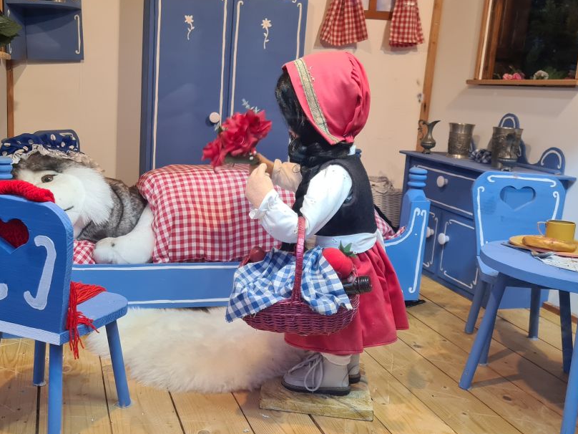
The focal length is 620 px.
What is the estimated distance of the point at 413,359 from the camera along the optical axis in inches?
98.1

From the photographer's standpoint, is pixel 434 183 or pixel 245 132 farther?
pixel 434 183

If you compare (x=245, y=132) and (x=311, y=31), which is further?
(x=311, y=31)

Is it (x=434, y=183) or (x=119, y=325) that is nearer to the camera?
(x=119, y=325)

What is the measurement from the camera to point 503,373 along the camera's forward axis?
242 cm

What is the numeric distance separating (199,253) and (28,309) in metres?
1.06

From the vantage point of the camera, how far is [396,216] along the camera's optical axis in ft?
14.1

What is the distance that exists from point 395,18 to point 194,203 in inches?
91.6

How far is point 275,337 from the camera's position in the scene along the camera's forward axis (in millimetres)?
2450

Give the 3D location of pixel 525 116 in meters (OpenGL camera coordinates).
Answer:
(1.32, 0.56, -3.44)

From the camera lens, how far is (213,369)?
2.22 meters

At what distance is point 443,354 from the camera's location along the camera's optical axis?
100 inches

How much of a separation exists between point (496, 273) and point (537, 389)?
45 cm

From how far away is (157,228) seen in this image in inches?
104

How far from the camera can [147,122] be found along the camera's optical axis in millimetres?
3684

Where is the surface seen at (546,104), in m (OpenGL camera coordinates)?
(1.37, 0.60, -3.29)

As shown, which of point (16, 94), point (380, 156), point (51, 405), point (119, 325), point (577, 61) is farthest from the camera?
point (380, 156)

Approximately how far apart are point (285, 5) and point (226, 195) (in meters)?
1.61

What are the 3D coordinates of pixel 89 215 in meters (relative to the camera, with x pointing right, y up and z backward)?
(-0.82, 0.01, -2.55)

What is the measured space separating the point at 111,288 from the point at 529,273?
1591mm

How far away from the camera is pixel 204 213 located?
266 cm

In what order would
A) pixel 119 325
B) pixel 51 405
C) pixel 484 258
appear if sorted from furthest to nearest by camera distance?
1. pixel 119 325
2. pixel 484 258
3. pixel 51 405

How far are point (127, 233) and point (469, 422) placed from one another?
5.05 feet
